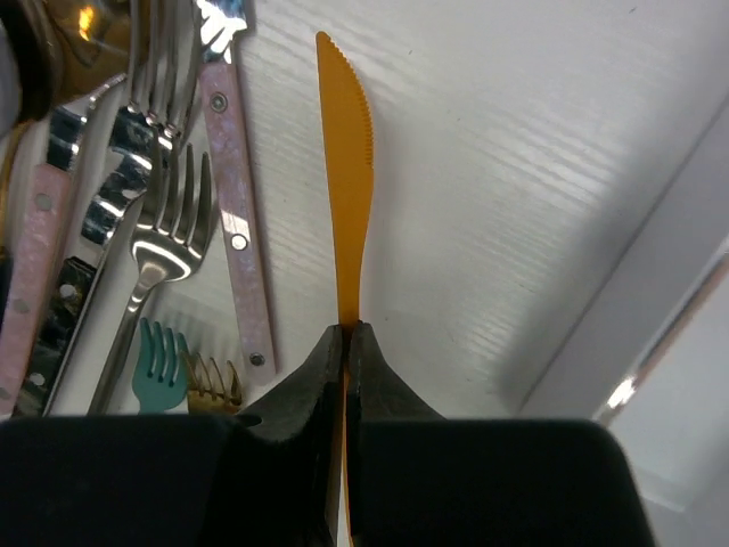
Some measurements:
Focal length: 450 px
depth of the orange knife @ (345,171)
Tell me briefly.
Maybe 14.0 centimetres.
Would the point at (50,58) be more than 6 centimetres from the camera in this shot? Reply YES or NO.
YES
Now find how far the orange knife @ (345,171) is from the point at (388,307). Tell me briefly.
About 5.4 centimetres, straight-line.
Let me know the depth of the point at (388,307). Tell me briefly.
Around 16.7 centimetres.
Please report the distance between the lens and the point at (182,230). Tell me briefly.
16.1 centimetres or so.
From this vantage point, how far off is the point at (412,182)? Tell me briefly.
Depth: 15.2 centimetres.
how far the point at (8,254) from the point at (182,230)
Tell me briefly.
approx 7.1 centimetres
In this picture, how far from the camera is the point at (475,223)? Tell me briefly.
Approximately 15.5 centimetres.
